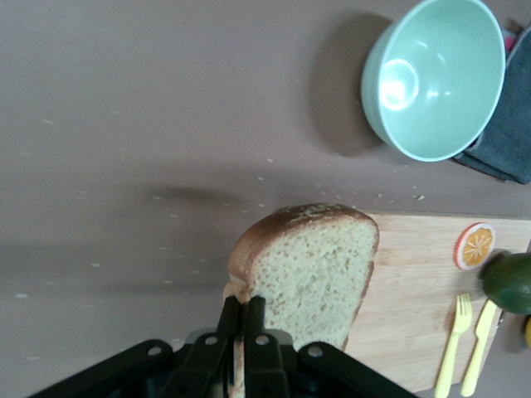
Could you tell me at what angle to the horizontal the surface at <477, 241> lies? 1°
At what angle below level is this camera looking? 66°
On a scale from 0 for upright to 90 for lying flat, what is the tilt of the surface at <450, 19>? 36°
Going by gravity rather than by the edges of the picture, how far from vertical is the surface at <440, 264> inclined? 89°
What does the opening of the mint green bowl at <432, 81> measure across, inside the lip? 0.11 m
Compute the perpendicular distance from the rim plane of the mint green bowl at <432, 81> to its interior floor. 0.04 m
